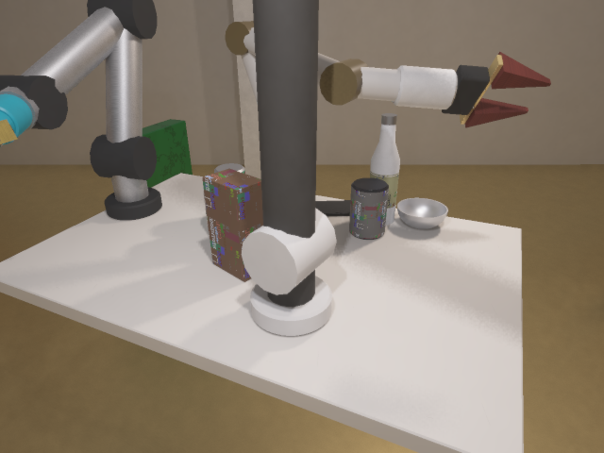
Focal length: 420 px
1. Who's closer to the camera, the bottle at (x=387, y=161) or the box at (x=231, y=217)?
box
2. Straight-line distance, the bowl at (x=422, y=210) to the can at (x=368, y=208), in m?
0.187
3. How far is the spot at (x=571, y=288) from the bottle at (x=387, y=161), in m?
1.615
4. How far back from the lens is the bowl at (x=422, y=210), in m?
0.953
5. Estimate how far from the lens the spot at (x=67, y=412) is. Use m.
1.377
